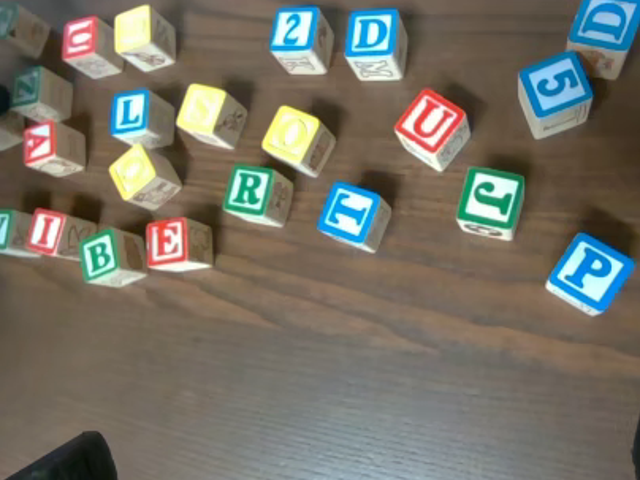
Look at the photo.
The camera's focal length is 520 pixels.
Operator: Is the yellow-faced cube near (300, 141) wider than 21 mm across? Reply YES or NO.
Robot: YES.
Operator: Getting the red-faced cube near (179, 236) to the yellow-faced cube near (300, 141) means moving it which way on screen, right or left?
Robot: Right.
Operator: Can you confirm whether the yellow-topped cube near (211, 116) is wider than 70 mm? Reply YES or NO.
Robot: NO.
